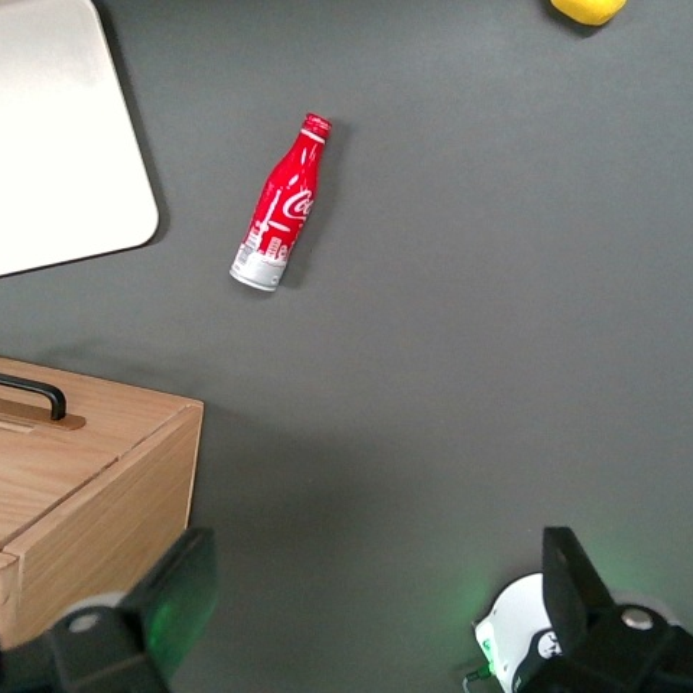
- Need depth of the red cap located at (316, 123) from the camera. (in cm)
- approximately 56.3 centimeters
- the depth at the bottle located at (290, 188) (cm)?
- approximately 56.7 centimeters
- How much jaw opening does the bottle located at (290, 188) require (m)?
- approximately 0.049 meters
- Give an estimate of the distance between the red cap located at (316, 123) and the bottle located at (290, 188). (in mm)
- approximately 71 millimeters
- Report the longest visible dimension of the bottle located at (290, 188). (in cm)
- approximately 18.5 centimeters
